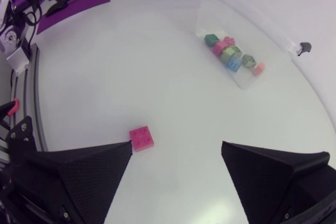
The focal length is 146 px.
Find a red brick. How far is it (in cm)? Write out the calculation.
Position in the image: (141, 138)
Edge pixels: (137, 127), (144, 148)
Span in the image = √((144 - 137)² + (148 - 127)²) = 22 px
True span ≈ 3.4 cm
Depth = focal length · true span / span in the image = 146 · 3.4 / 22 = 22.6 cm
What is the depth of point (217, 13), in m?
0.282
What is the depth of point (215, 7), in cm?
27.5
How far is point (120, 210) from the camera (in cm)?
17.1
